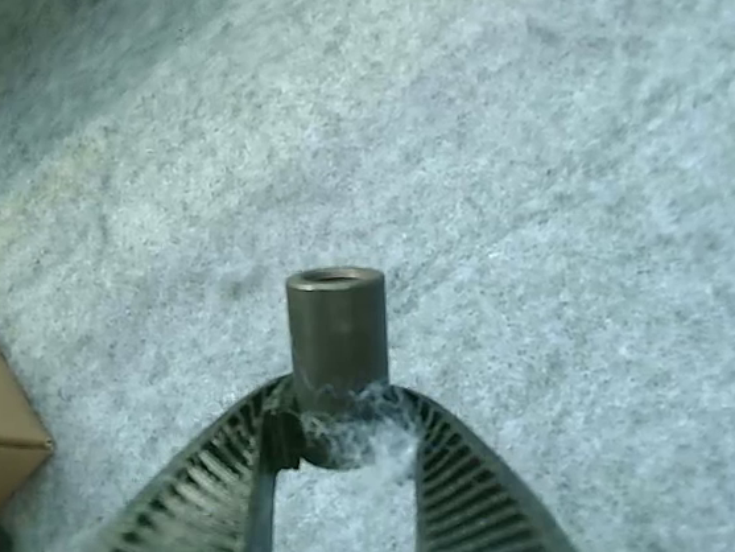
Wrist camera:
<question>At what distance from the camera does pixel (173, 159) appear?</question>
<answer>about 22.7 cm</answer>
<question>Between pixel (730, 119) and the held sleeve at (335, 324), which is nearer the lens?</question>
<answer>the held sleeve at (335, 324)</answer>
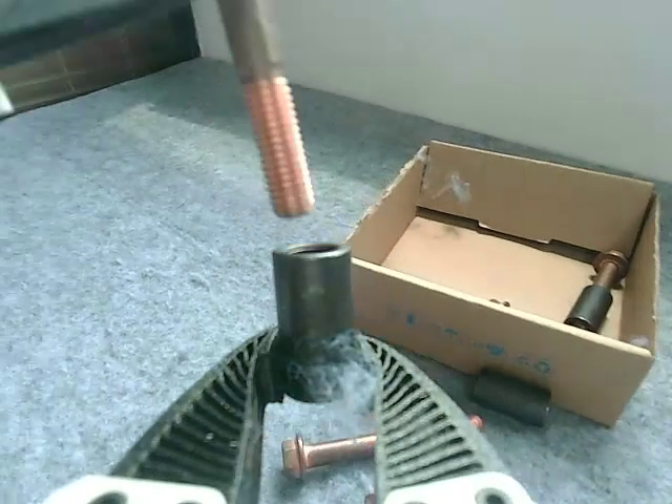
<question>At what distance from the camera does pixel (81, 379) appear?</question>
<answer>about 25.7 cm</answer>
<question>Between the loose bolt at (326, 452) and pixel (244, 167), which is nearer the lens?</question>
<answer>the loose bolt at (326, 452)</answer>
